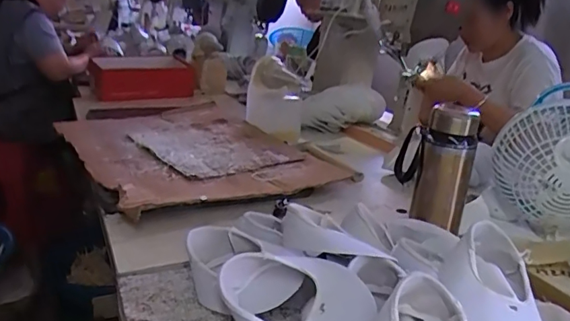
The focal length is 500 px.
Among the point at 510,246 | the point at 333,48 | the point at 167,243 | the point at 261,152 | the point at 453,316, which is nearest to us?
the point at 453,316

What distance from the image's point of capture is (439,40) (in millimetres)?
1335

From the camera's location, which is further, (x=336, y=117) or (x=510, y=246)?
(x=336, y=117)

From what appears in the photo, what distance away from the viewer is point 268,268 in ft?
1.814

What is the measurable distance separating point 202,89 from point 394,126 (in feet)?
2.476

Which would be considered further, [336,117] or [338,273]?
[336,117]

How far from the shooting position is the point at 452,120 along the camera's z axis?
74.3 centimetres

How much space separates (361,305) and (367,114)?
1034 mm

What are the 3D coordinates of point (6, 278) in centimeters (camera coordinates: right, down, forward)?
(-92.1, 39.1, 164.3)

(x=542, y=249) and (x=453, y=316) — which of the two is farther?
(x=542, y=249)

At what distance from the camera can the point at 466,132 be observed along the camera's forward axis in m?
0.744

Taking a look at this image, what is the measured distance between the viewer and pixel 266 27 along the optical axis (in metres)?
2.556

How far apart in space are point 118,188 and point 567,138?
719 millimetres

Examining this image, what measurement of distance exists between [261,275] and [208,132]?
67.5cm

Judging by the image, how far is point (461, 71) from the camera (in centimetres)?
163.3

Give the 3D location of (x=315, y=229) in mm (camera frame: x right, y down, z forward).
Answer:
(35, 80, 590)

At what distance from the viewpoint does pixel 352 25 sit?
60.62 inches

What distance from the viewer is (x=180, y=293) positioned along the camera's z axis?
0.604m

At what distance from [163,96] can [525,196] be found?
1.272 metres

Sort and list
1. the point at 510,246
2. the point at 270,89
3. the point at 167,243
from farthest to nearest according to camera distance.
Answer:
the point at 270,89
the point at 167,243
the point at 510,246

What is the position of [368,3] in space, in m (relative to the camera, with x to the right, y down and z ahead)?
(0.223, -0.423, 1.348)

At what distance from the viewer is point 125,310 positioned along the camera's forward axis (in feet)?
1.851

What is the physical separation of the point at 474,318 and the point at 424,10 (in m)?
1.013
